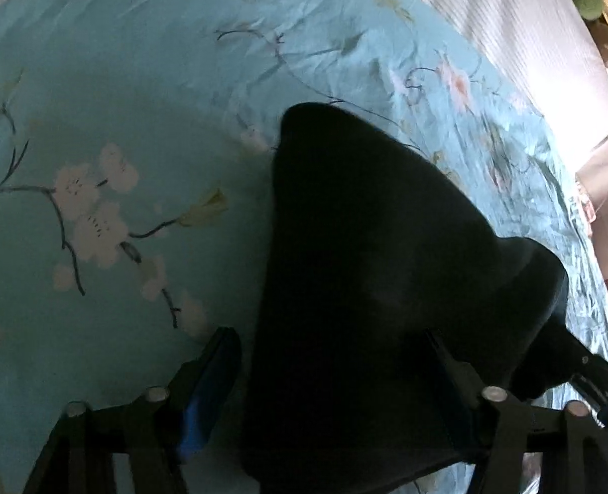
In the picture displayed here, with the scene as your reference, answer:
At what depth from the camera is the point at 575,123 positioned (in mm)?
544

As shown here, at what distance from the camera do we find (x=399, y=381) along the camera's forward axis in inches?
3.96

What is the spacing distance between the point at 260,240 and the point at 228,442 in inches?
3.57

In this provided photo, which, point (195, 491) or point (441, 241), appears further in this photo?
point (441, 241)

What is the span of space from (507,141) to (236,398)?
520mm

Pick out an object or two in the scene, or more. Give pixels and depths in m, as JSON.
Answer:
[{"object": "light blue floral bedsheet", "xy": [83, 125], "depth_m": 0.115}, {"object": "black pants", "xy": [374, 296], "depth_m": 0.108}]

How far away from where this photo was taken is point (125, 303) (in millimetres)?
104

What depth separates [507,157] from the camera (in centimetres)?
38.3

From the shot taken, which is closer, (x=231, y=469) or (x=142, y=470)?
(x=142, y=470)

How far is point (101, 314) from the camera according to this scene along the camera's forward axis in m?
0.097

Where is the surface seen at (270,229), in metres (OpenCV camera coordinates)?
(-0.016, -0.009, 0.150)

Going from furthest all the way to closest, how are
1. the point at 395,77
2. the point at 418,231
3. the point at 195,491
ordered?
the point at 395,77 > the point at 418,231 > the point at 195,491

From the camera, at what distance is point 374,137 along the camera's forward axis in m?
0.133

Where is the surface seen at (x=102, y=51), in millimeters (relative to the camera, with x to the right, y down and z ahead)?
(-125, -118, 129)

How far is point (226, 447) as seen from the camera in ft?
0.331

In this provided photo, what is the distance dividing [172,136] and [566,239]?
61.1cm

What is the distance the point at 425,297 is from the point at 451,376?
43mm

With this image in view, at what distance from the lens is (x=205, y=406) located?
7.7 centimetres
